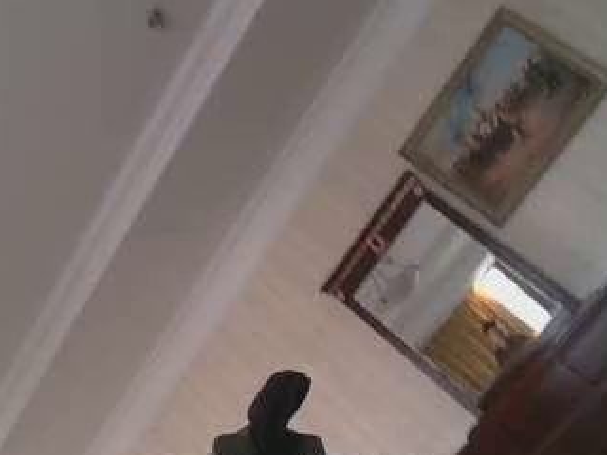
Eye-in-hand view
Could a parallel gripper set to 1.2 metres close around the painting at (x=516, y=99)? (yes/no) Yes.
